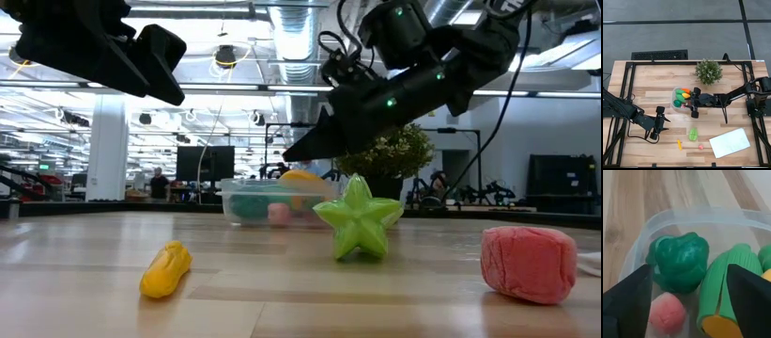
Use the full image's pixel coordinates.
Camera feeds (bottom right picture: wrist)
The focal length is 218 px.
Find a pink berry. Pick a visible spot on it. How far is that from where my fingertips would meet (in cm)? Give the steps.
Where the fingertips would meet: pixel (691, 272), depth ~ 10.9 cm
Pink berry: pixel (668, 312), depth ~ 15.2 cm
Forward = object depth - fingertip depth = 15.2 - 10.9 = 4.3 cm
Right of the fingertips ~ -1.2 cm
Down from the fingertips ~ 3.6 cm
Total distance = sqrt(forward**2 + right**2 + down**2) = sqrt(4.3**2 + (-1.2)**2 + 3.6**2) = 5.7 cm
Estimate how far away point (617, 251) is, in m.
0.220
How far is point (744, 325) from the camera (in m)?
0.087
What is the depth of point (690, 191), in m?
0.309
